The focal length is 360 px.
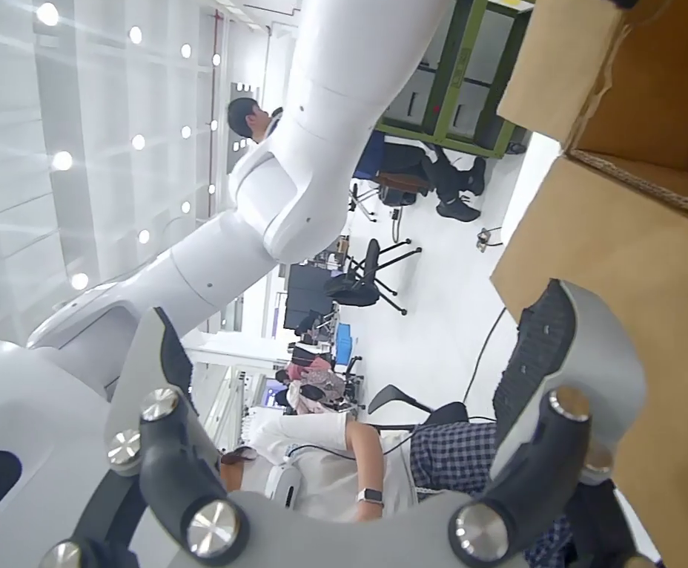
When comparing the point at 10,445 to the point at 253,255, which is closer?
the point at 10,445

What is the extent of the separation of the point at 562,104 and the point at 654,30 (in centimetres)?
7.7

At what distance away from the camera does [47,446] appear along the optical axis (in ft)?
0.717

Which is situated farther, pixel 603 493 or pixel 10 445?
pixel 10 445

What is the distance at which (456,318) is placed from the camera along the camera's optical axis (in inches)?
83.75

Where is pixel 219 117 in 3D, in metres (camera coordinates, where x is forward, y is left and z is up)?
(5.971, 2.132, 2.801)

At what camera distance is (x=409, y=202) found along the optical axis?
10.133 feet

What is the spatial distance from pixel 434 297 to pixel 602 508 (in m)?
2.502

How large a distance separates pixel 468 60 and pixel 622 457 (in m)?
1.553

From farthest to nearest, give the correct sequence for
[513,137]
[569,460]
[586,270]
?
[513,137]
[586,270]
[569,460]

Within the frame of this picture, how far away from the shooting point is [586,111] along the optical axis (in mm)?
252

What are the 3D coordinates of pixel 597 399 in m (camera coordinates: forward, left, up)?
(0.073, -0.056, -0.026)

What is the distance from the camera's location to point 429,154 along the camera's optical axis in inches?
68.78

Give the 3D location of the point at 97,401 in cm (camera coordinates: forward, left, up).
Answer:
(26.8, 18.8, -8.9)

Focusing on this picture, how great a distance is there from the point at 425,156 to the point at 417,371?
1581mm

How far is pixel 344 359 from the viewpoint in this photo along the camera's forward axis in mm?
4700

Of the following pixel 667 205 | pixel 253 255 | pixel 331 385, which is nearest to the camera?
pixel 667 205

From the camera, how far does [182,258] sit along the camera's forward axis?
380mm

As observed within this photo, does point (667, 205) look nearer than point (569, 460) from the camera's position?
No

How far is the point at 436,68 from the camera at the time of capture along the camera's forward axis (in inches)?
56.53

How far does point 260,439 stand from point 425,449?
1.419ft

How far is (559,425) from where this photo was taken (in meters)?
0.067

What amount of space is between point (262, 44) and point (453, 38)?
5.357m
